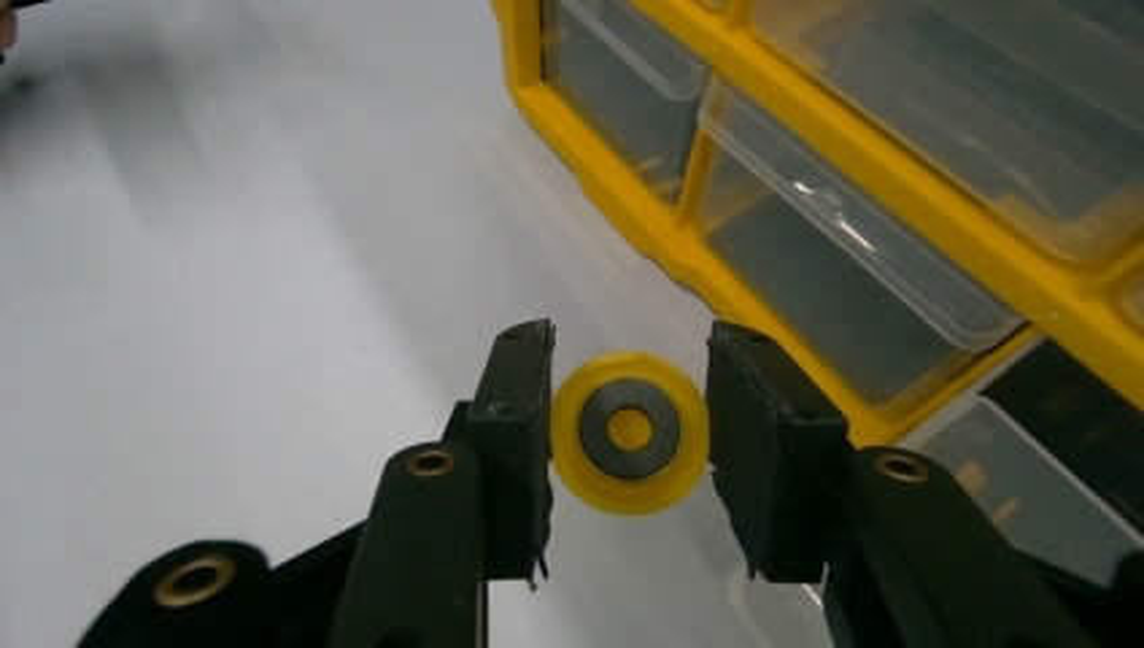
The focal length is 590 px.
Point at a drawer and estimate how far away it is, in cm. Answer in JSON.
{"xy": [603, 76], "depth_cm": 26.7}
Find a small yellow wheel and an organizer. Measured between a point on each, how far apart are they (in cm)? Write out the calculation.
Small yellow wheel: at (630, 406), depth ≈ 8.8 cm
Organizer: at (889, 311), depth ≈ 19.4 cm
Gap across the image ≈ 9.8 cm
Depth gap = 19.4 - 8.8 = 10.6 cm
Total distance = √(gap across the image² + depth gap²) = √(9.8² + 10.6²) = 14.4 cm
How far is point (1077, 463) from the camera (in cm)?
21.8
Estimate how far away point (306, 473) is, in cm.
23.2
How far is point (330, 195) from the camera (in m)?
0.307
